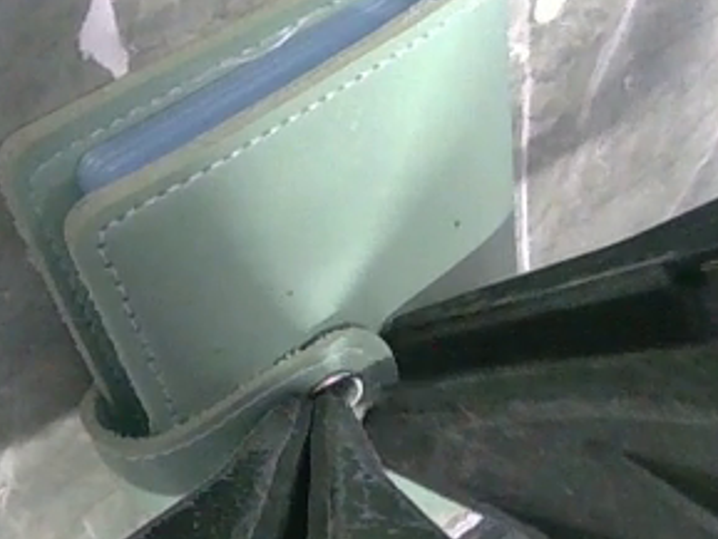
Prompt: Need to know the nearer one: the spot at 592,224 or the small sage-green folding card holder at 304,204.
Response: small sage-green folding card holder at 304,204

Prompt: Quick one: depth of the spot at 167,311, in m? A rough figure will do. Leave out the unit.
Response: 0.12

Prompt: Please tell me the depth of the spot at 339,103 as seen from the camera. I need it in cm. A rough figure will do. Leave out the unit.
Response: 13

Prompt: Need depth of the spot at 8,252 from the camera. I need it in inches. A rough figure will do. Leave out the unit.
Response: 5

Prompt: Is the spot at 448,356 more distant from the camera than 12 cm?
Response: Yes

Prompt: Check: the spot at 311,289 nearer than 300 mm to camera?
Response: Yes

